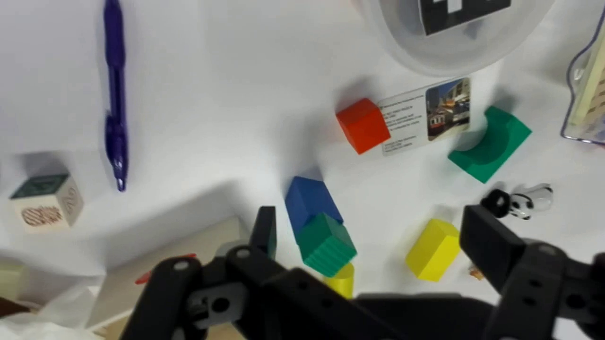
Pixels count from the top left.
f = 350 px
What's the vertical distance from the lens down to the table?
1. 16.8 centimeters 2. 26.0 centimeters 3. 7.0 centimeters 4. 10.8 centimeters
2
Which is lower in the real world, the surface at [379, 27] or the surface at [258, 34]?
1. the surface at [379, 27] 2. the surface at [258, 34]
2
